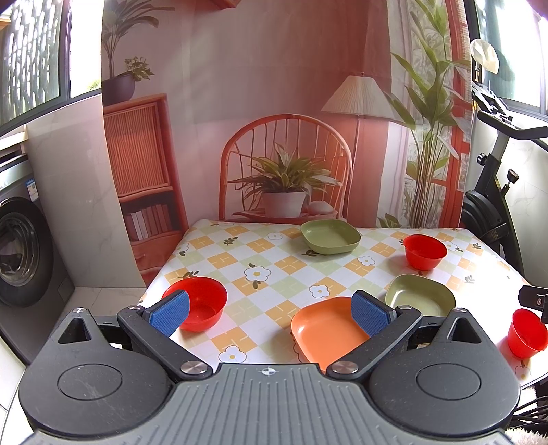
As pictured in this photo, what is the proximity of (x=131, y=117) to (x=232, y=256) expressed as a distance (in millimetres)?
495

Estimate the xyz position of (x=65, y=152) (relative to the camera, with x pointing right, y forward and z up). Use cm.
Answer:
(-94.0, 86.9, 36.5)

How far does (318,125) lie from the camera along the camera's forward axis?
2.271 ft

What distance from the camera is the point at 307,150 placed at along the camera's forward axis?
0.735 metres

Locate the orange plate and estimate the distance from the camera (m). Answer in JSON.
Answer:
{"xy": [325, 328], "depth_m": 0.410}

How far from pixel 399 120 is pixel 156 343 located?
0.865m

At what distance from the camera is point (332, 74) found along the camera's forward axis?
613 mm

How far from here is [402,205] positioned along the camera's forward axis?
83.7 cm

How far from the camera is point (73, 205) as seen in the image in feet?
3.255

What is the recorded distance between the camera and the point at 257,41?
552 millimetres

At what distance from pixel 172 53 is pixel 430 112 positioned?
826 millimetres

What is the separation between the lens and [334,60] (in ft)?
1.940

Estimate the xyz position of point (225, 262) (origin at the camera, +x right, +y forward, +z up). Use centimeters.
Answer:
(-10.2, 59.9, -7.3)

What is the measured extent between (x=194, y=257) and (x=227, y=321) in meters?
0.233

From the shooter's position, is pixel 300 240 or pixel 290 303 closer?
pixel 290 303

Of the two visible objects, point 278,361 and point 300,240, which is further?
point 300,240

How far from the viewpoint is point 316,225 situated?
2.363 feet

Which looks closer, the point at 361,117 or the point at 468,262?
the point at 468,262
